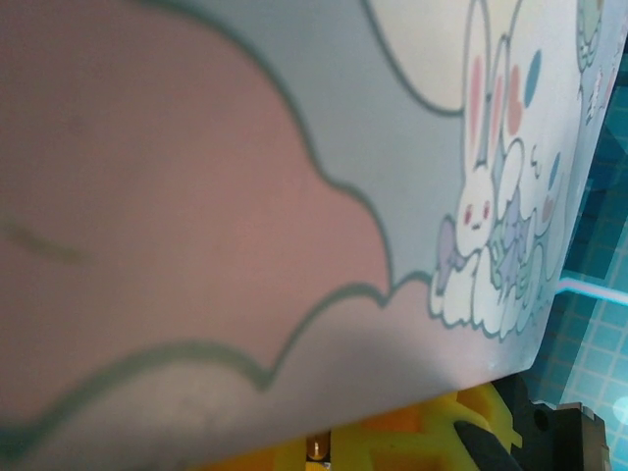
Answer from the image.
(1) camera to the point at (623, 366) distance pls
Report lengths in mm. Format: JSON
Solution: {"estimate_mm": 528}
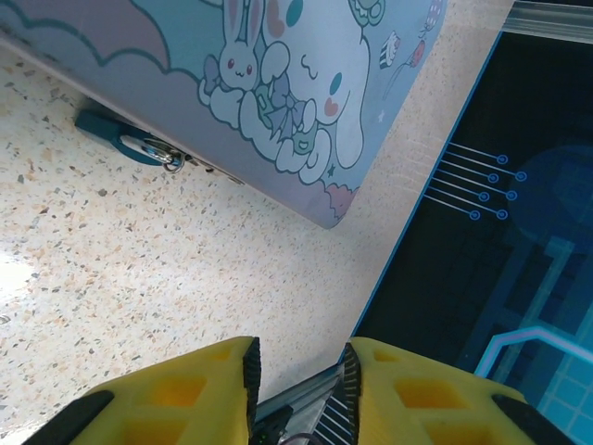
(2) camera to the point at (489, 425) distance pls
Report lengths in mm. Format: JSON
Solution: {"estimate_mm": 55}
